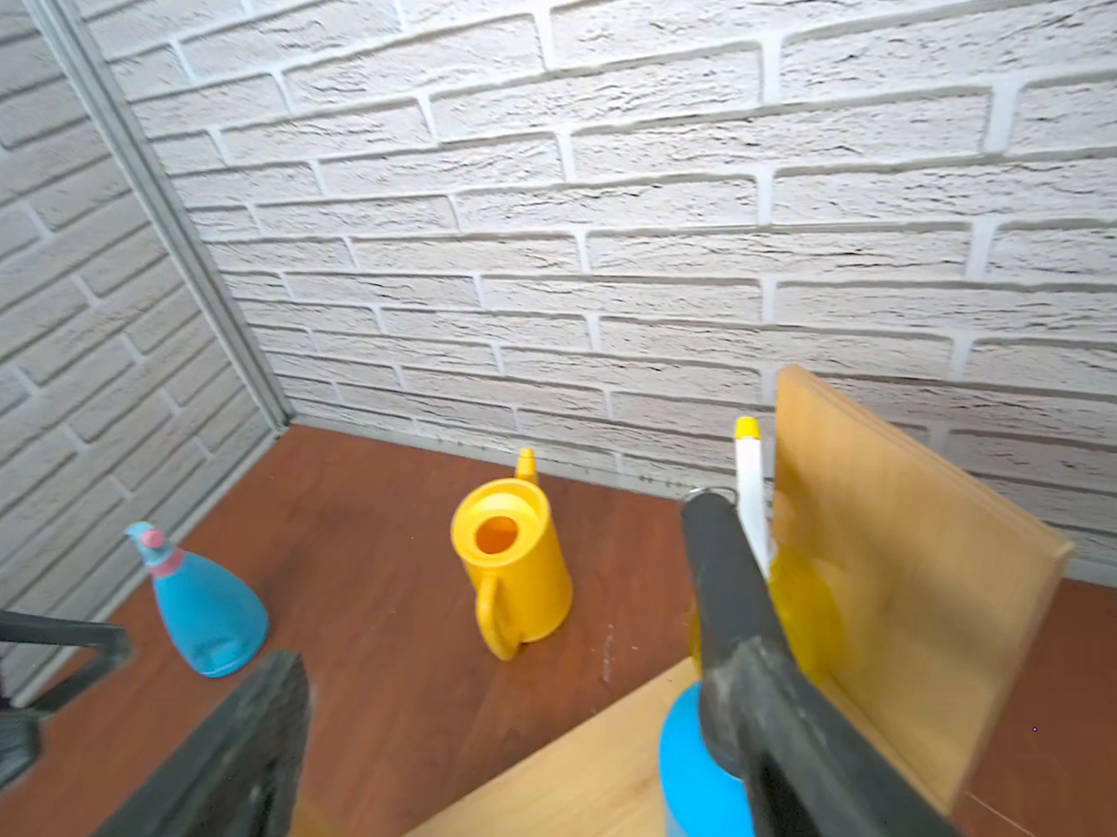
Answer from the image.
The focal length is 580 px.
Prompt: Quick check: how far is the blue bottle at pixel (216, 620) from the yellow watering can at pixel (504, 537), in cm?
Response: About 31.5 centimeters.

Prompt: i wonder if the yellow watering can is wider than 13 centimeters
Response: No

Prompt: Say the depth of the blue bottle at pixel (216, 620). Report lengths in cm.
Response: Somewhere near 60.3 centimeters.

Prompt: Give me the depth of the yellow watering can. Report lengths in cm.
Response: About 56.4 centimeters.

